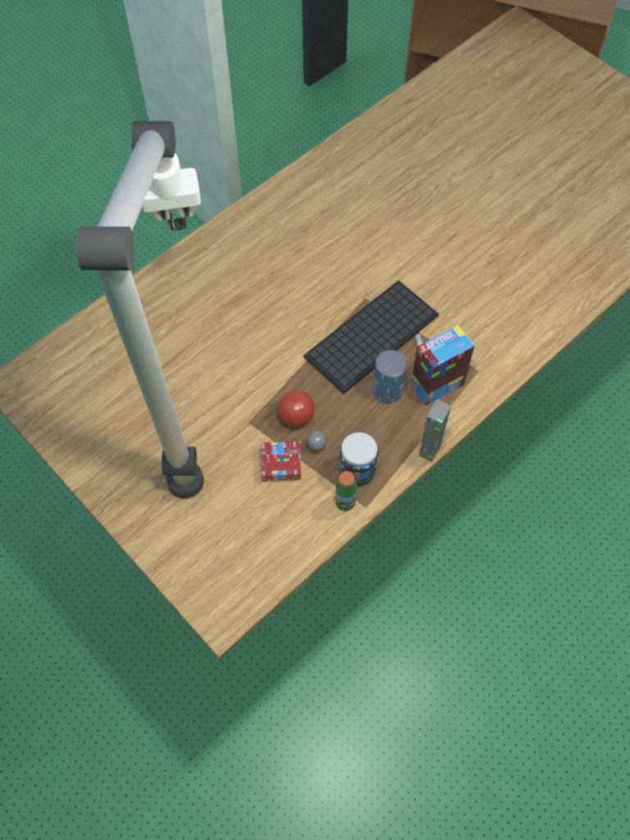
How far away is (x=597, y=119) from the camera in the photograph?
2.428 m

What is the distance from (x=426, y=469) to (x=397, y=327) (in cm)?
34.7

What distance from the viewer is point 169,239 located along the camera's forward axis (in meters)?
3.293

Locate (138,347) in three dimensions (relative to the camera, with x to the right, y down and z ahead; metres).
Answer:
(-0.266, -0.109, 1.403)

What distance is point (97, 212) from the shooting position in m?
3.351

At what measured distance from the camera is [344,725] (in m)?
2.520

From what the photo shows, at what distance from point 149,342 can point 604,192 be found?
1393mm

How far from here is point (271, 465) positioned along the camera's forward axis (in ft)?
6.346

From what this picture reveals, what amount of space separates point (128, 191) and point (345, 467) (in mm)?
781

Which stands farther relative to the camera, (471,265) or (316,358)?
(471,265)

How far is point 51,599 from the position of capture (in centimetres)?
268.6

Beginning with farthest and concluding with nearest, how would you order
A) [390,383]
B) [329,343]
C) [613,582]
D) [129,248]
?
[613,582] → [329,343] → [390,383] → [129,248]

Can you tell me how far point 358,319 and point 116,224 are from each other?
3.152ft

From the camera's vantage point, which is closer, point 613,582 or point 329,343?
point 329,343

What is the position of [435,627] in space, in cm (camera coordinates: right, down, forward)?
(34.0, 58.8, 264.4)

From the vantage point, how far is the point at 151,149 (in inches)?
56.78

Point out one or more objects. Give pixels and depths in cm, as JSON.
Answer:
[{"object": "box", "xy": [280, 461], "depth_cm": 193.9}, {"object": "can", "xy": [390, 376], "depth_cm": 192.9}]

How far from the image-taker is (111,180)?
342.2 centimetres
